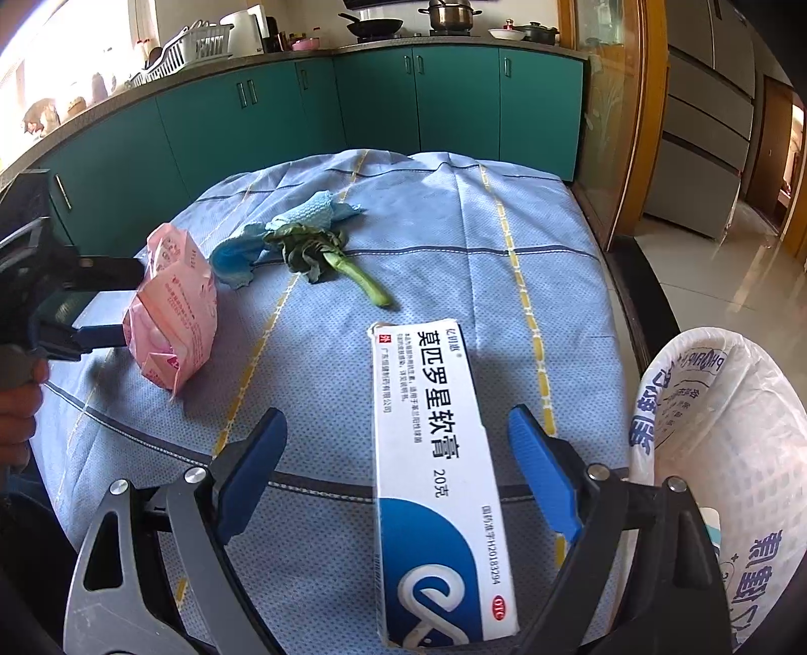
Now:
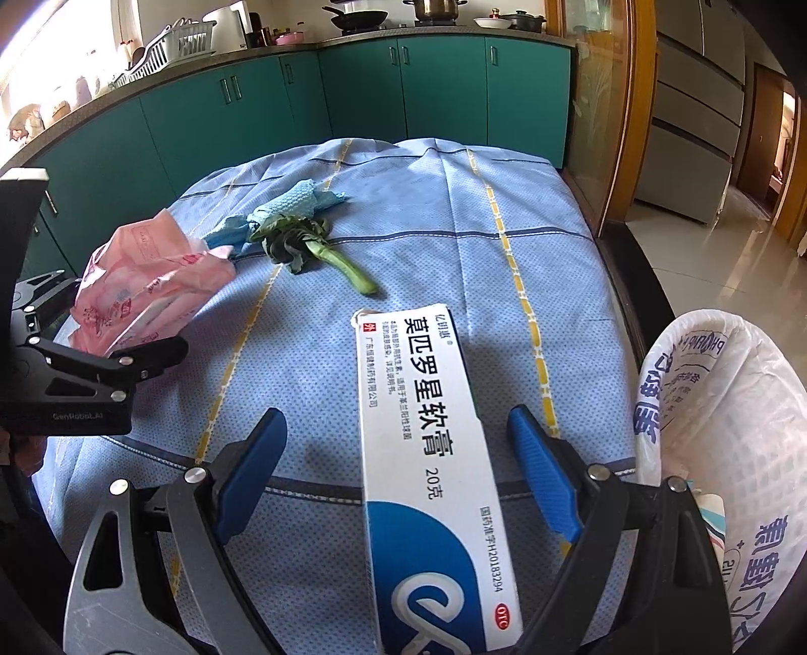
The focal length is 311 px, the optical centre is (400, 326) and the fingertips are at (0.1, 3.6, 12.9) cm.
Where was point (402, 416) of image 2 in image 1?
[413, 422]
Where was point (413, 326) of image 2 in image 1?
[425, 339]
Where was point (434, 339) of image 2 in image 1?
[445, 352]
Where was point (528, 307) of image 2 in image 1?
[533, 323]
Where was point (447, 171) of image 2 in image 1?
[460, 186]
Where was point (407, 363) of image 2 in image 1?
[419, 373]
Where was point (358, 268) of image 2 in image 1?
[374, 280]
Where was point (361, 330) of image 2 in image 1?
[377, 341]
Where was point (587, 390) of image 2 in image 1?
[585, 403]
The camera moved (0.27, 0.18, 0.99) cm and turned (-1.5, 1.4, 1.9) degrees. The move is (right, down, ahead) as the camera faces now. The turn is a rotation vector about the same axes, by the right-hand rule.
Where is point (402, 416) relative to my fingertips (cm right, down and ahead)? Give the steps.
Same point in image 1: (413, 422)
Lens distortion: small
Corrected for the turn = (413, 422) rotated by (1.5, -1.4, -1.9) degrees = (408, 413)
Disparity in x = 408 − 402 = 6 px, too small to triangulate
Estimated depth ≈ 9.9 cm
Right of the camera = (x − centre x) × depth ÷ focal length = (402 − 400) × 9.9 ÷ 311 = 0.1 cm
Down from the camera = (y − centre y) × depth ÷ focal length = (416 − 326) × 9.9 ÷ 311 = 2.9 cm
From the fingertips = (right, down, depth) − fingertips = (0.1, 2.9, 9.9) − (0.1, 3.6, 12.9) = (0.0, -0.7, -3.0) cm
Between the fingers? maybe
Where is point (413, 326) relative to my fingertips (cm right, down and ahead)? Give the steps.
Same point in image 1: (425, 339)
Lens distortion: small
Corrected for the turn = (425, 339) rotated by (1.5, -1.4, -1.9) degrees = (418, 330)
Disparity in x = 418 − 413 = 5 px, too small to triangulate
Estimated depth ≈ 12.5 cm
Right of the camera = (x − centre x) × depth ÷ focal length = (413 − 400) × 12.5 ÷ 311 = 0.5 cm
Down from the camera = (y − centre y) × depth ÷ focal length = (326 − 326) × 12.5 ÷ 311 = 0.0 cm
From the fingertips = (right, down, depth) − fingertips = (0.5, 0.0, 12.5) − (0.1, 3.6, 12.9) = (0.4, -3.6, -0.4) cm
Between the fingers? no
